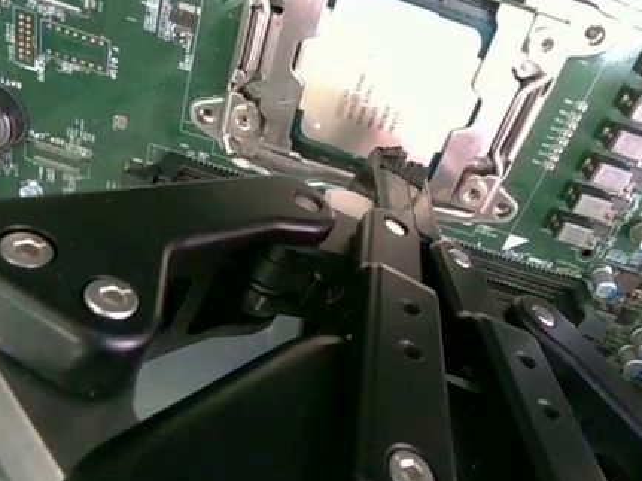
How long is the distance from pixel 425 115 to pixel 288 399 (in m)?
0.102

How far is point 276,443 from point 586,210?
13.2 centimetres

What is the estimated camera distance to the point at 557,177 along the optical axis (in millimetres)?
172

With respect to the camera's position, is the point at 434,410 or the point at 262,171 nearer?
the point at 434,410

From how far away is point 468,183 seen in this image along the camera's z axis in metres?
0.169

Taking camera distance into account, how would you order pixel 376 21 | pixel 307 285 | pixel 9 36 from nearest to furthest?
1. pixel 307 285
2. pixel 376 21
3. pixel 9 36

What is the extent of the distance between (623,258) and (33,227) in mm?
171

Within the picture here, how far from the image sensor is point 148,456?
64mm

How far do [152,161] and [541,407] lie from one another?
0.463ft

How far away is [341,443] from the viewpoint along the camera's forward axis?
72 millimetres

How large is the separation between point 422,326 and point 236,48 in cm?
10.0

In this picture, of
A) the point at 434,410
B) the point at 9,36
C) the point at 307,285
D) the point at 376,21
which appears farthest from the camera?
the point at 9,36

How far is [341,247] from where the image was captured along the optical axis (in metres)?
0.117

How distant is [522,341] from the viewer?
0.330 ft

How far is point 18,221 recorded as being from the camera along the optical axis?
8.1cm

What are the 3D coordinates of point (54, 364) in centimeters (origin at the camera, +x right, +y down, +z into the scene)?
(-3.2, 1.5, 7.3)

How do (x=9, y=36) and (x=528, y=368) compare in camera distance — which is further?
(x=9, y=36)

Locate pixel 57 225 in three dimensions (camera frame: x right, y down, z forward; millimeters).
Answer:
(-37, -2, 83)

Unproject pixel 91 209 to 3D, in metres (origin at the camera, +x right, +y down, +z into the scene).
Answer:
(-0.034, -0.005, 0.089)

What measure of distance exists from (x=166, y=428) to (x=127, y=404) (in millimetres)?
12

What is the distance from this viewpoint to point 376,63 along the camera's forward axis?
0.499 ft

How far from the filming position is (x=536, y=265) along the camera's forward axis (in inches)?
7.48

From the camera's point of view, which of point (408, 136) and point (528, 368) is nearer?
point (528, 368)
